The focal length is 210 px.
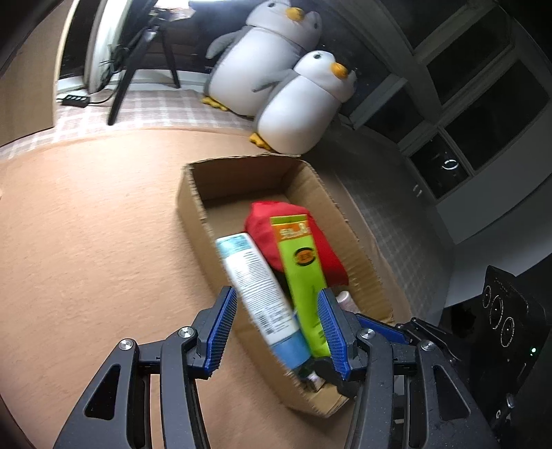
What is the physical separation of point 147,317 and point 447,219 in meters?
1.55

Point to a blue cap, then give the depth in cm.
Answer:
[291, 349], 16.8 cm

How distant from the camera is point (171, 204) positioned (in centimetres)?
21.8

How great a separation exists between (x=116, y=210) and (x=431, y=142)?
64.18 inches

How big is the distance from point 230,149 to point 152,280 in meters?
0.23

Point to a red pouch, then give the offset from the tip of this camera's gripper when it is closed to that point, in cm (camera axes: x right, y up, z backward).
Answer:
(261, 229), offset (-1.6, 4.1, -8.4)

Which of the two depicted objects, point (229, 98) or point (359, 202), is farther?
point (359, 202)

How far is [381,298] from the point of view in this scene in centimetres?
24.4

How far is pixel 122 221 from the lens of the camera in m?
0.18

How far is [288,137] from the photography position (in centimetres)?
32.4

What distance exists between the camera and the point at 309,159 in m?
0.42

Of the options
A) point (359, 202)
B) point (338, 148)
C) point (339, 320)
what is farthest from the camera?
point (338, 148)

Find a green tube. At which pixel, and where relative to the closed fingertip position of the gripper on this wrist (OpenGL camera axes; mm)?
(303, 269), offset (23, 6, -50)

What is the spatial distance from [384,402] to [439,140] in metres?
1.59

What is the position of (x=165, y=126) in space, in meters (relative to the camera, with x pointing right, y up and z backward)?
(-0.172, 0.168, -0.265)

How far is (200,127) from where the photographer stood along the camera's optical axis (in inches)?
11.82

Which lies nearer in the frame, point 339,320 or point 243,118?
point 339,320

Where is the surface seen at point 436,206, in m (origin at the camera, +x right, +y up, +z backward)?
(1.069, 0.193, -1.123)

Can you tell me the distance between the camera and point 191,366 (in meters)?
0.06

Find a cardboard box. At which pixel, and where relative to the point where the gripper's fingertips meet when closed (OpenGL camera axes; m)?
(193,214), offset (-0.073, 0.053, -0.044)

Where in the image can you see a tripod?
(138, 61)

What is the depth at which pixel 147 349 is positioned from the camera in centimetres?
6.6
